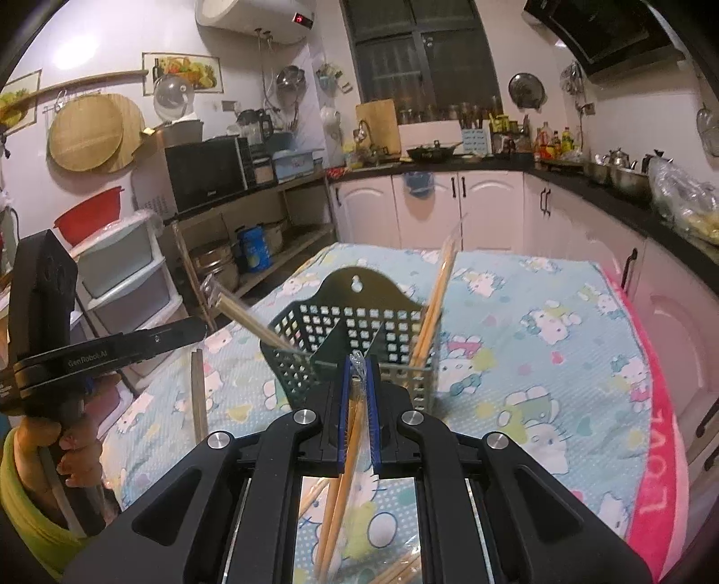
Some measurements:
how far past the spot at (350,499) is the spot at (469,177), depth-wise
1) 47.6in
2) 26.1in
3) 14.3in
Answer: 1
Is it the dark green perforated caddy near (360,324) or the spot at (275,219) that's closer to the camera?
1) the spot at (275,219)
2) the dark green perforated caddy near (360,324)
Answer: 2
What distance separates the spot at (431,289) from the camera?
1) 20.7in
2) 12.5in
Answer: 1
Of the spot at (284,298) and the spot at (241,307), which sits deeper in the scene?
1) the spot at (241,307)
2) the spot at (284,298)
Answer: 2
Can you measure the spot at (275,219) to the dark green perforated caddy near (360,324)?
1) 40.0in
2) 67.1in
Answer: 2
Can you estimate how far the spot at (469,177) is from the spot at (431,289)?
1) 91.8in
2) 48.6in
Answer: 2
Estimate the true distance between the spot at (284,298) and the spot at (241,307).
1) 29.6in
2) 13.8in
3) 136.1in
4) 63.5in
Answer: 2
Give me the range from the camera to the spot at (295,440).
1) 2.7in
2) 1.3in
3) 0.6in
Answer: 1
